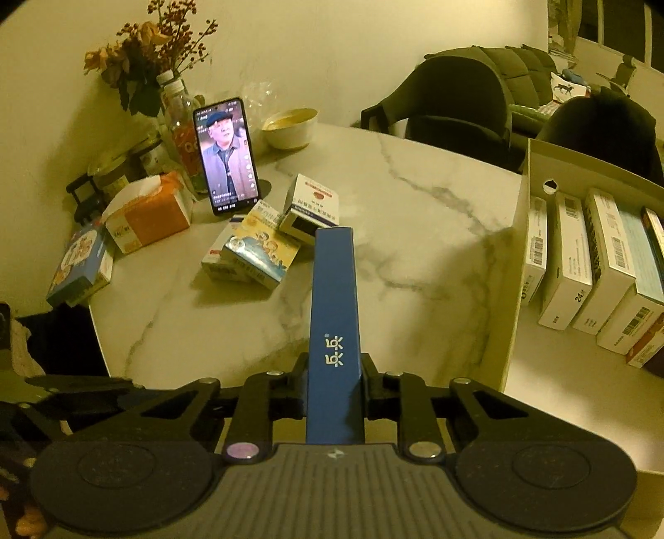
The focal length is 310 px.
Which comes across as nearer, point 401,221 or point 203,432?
point 203,432

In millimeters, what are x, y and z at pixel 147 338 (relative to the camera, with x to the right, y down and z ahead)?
(-210, 57, 299)

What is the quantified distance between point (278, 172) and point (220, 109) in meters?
0.161

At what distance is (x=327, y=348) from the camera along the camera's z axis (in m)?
0.125

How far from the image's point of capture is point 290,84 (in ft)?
2.468

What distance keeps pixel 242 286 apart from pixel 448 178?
32.0 centimetres

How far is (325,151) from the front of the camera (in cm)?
52.5

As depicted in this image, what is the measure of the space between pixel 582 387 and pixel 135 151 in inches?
30.80

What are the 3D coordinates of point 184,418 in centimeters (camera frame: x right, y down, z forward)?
(-3.5, 3.1, 6.2)

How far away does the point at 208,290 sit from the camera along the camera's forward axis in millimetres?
332

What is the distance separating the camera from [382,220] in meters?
0.366

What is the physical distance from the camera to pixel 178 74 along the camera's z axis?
447 mm

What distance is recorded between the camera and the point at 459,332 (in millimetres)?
252

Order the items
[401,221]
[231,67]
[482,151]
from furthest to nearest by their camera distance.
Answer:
[482,151], [231,67], [401,221]

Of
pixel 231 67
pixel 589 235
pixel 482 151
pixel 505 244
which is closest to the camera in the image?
pixel 589 235

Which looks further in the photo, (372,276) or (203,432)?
(372,276)

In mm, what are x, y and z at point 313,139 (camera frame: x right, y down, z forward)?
(-43, -294, 569)

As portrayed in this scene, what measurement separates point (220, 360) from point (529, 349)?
27.7cm

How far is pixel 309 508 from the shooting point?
4.0 cm

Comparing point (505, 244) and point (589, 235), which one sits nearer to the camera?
point (589, 235)

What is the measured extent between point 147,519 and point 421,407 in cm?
7.0

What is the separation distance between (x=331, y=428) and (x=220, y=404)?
39mm

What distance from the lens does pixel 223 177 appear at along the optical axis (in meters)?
0.396
